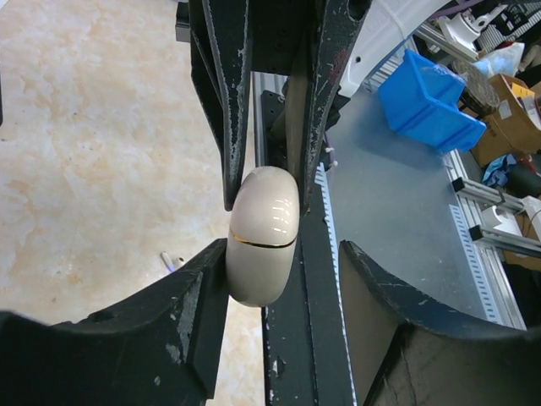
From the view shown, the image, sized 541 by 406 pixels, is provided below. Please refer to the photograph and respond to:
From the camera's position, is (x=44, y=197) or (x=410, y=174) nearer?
(x=44, y=197)

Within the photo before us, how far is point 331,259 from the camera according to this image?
53.7 cm

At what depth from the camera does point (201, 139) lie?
53.0 cm

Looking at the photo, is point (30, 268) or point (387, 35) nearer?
point (30, 268)

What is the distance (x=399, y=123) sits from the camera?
2.606 feet

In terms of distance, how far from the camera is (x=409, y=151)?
31.99 inches

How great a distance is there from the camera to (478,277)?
0.714 metres

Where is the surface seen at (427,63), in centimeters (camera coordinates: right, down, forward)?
(35.3, -31.5, 80.7)

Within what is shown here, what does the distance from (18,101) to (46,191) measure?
12.0 centimetres

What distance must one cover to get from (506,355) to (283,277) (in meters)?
0.086

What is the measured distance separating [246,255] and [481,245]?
816mm

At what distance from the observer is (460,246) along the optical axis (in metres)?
0.733

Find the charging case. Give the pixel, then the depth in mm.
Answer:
(259,238), 112 mm

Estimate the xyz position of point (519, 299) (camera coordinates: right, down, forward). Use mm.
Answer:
(619, 238, 879)

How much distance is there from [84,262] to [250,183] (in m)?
0.318

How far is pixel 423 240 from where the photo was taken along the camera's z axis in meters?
0.680

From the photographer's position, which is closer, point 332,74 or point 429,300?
point 429,300

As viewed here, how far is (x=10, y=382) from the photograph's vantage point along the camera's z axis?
0.123 feet
